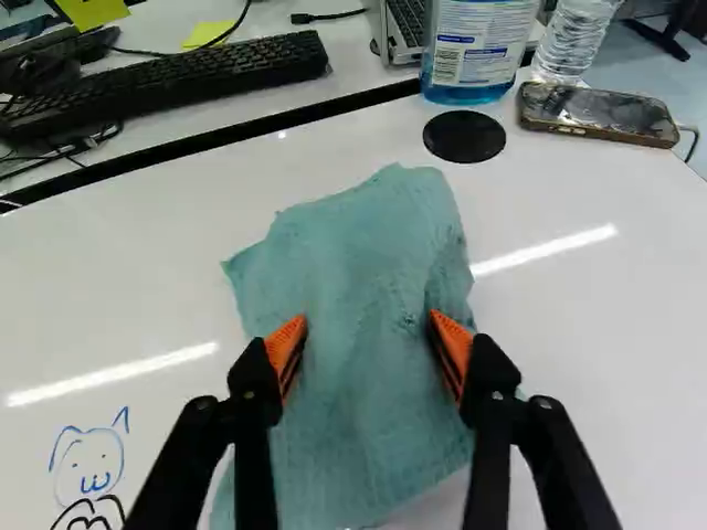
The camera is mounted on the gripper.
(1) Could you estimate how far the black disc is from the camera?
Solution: about 11.5 in
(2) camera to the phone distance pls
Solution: about 11.0 in
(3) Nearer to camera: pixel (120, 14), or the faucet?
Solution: There isn't a faucet in this view.
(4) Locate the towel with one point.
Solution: (365, 265)
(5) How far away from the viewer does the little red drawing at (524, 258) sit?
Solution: I can't tell, because I don't see any little red drawing.
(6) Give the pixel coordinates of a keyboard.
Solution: (166, 88)
